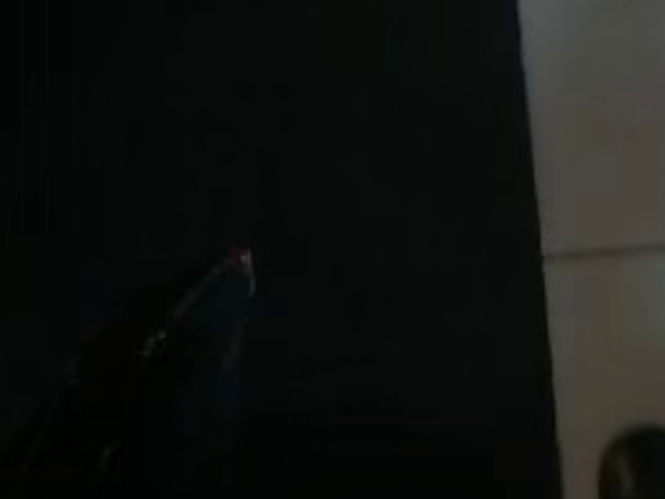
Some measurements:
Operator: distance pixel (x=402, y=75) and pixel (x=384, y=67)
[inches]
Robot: 0.5in
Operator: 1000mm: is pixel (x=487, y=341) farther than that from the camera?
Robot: no
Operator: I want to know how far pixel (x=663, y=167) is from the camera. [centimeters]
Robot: 61.7cm
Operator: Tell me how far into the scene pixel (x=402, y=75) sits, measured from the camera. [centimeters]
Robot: 64.3cm
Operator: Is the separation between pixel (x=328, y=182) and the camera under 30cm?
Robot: no
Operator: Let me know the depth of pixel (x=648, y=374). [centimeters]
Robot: 61.3cm
